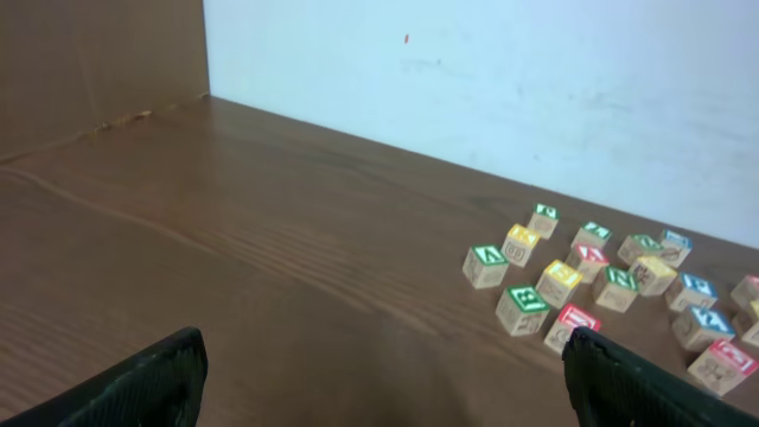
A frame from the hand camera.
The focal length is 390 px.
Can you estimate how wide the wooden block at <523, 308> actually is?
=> The wooden block at <523, 308>: about 3.9 cm.
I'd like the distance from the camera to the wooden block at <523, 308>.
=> The depth is 32.4 cm.
